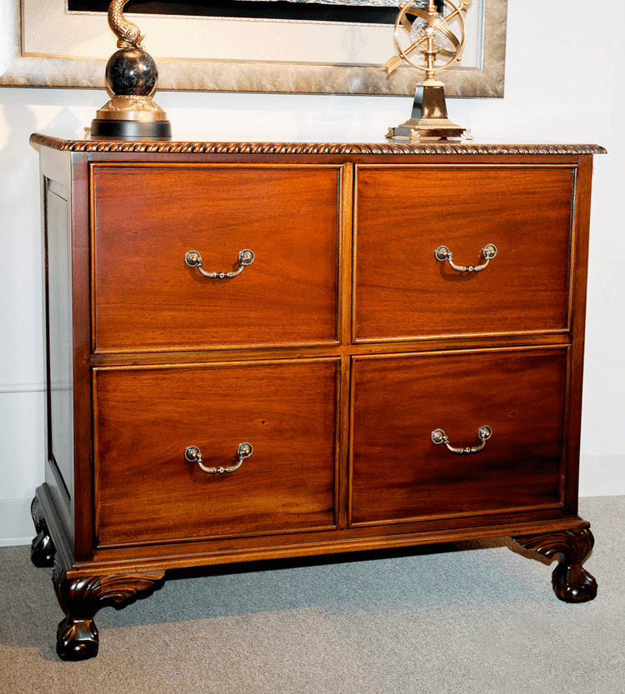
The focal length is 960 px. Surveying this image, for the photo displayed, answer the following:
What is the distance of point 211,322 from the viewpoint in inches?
62.9

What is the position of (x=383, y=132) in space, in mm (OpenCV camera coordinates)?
(164, -495, 2207)

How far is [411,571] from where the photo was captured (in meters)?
2.01

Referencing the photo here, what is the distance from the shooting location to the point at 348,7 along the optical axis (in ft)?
6.94

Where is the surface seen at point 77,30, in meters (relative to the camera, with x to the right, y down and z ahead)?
(-0.49, -0.65, 1.98)

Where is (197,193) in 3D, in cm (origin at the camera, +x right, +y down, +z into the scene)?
(-19, -25, 155)

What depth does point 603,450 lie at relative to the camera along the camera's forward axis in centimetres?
250

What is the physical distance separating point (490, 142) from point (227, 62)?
23.9 inches

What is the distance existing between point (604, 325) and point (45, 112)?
1447 mm

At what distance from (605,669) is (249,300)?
34.1 inches

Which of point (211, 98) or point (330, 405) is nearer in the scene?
point (330, 405)

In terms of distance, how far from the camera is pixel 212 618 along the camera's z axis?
1788 millimetres

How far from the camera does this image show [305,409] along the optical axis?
167 cm

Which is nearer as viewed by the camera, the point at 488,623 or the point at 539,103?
the point at 488,623

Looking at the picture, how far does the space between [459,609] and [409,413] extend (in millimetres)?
410

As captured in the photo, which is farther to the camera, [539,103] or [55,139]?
[539,103]

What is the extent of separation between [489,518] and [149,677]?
685 mm

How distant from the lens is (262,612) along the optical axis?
1814mm

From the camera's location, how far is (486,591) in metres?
1.92

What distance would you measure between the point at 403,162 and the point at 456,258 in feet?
0.65

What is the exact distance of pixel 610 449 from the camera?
2.51 m
